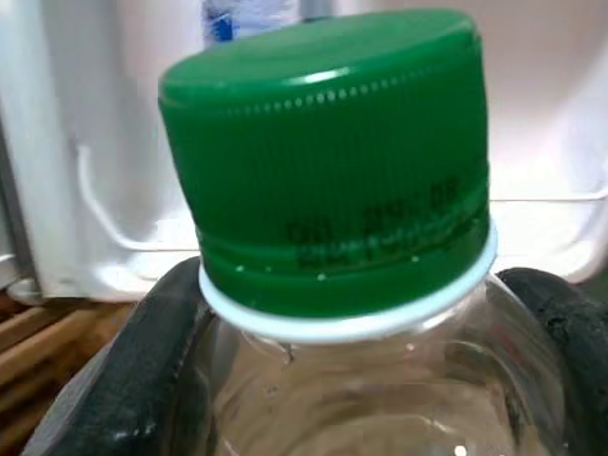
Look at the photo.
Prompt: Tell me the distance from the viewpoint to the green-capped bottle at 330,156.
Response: About 5.3 centimeters

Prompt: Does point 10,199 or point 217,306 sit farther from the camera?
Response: Point 10,199

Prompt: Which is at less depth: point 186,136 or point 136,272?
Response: Point 186,136

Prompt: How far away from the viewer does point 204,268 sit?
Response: About 6.9 centimeters

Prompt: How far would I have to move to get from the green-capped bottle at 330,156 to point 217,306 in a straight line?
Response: About 2.6 centimeters

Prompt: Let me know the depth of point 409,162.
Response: About 5.5 centimeters

